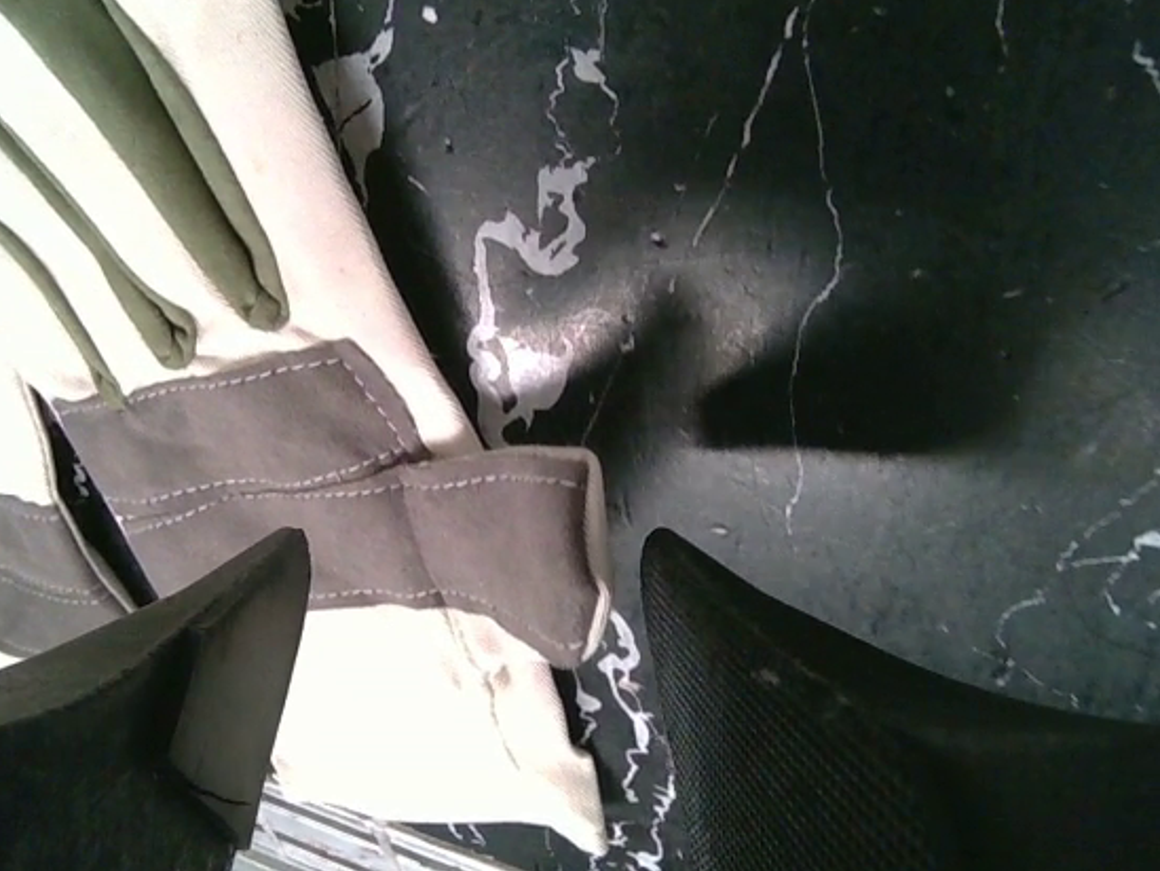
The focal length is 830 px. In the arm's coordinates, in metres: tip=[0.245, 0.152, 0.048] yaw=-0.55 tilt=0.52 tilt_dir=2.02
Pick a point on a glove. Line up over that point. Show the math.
Glove: at (115, 168)
Where the gripper would land: (501, 511)
Error right in the picture: about -0.087 m
Error up in the picture: about 0.052 m
Picture right, in the arm's axes = (cos(yaw), sin(yaw)) = (cos(-0.55), sin(-0.55)) = (0.853, -0.523)
Picture up, in the arm's axes = (-sin(yaw), cos(yaw)) = (0.523, 0.853)
Move = error right * picture right + error up * picture up = -0.087 * (0.853, -0.523) + 0.052 * (0.523, 0.853) = (-0.047, 0.090) m
New position = tip + move = (0.245, 0.152) + (-0.047, 0.090) = (0.198, 0.242) m
Length of the move = sqrt((-0.047)^2 + 0.090^2) = 0.102 m
Lined up before moving (within 0.02 m)? 0.102 >= 0.02, so no
